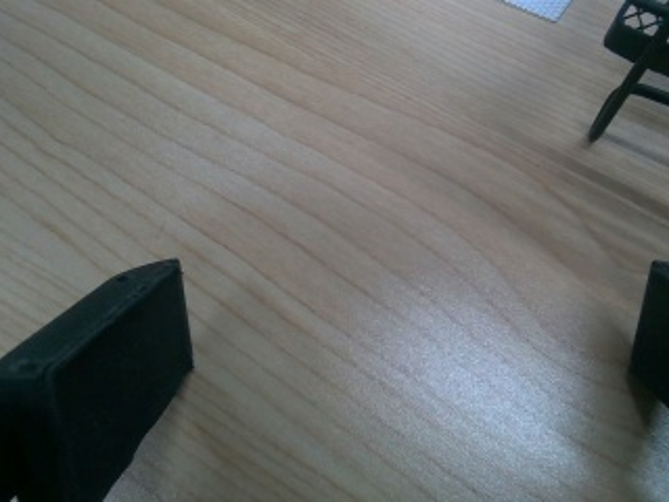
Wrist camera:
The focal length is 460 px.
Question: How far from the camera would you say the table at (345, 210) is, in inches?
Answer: about 4.5 inches

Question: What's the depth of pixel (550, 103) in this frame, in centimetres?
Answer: about 12.5 centimetres

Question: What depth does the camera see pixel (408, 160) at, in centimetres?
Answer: about 12.0 centimetres

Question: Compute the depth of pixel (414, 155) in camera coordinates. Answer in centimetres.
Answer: about 12.0 centimetres

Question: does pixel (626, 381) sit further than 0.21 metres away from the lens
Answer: no

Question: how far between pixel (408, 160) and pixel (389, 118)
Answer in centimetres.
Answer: about 1.5 centimetres

